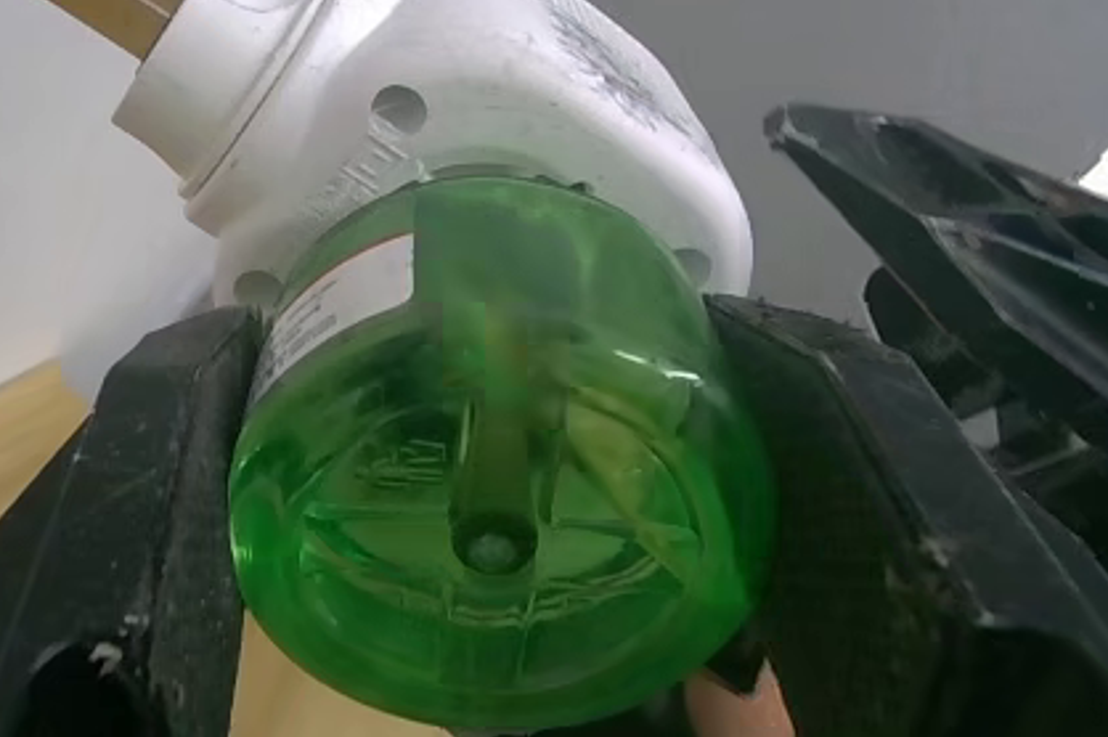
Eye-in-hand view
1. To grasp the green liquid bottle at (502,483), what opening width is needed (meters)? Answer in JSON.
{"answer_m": 0.039}
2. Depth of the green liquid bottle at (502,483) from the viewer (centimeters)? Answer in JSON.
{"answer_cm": 7.8}
